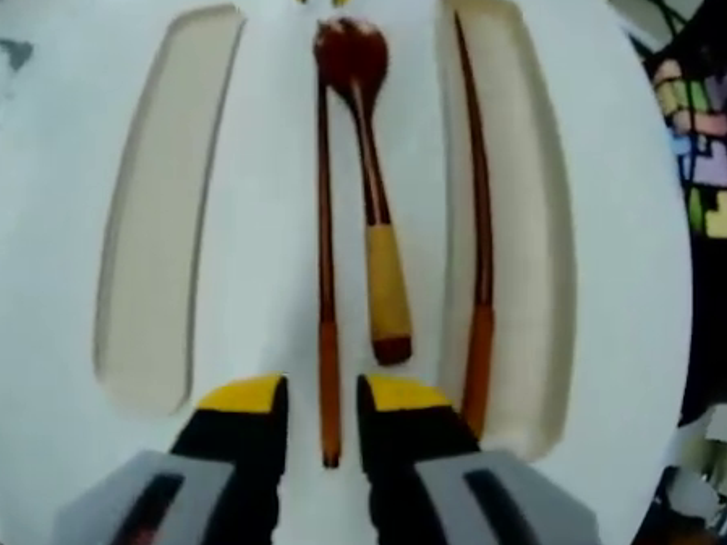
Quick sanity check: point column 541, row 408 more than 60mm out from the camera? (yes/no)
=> Yes.
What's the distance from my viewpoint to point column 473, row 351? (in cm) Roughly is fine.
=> 13cm.
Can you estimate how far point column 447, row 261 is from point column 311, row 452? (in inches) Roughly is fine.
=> 4in.
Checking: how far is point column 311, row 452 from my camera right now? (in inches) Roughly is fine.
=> 5in.
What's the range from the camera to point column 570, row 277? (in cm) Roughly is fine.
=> 14cm.
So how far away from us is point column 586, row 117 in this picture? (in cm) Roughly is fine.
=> 15cm.
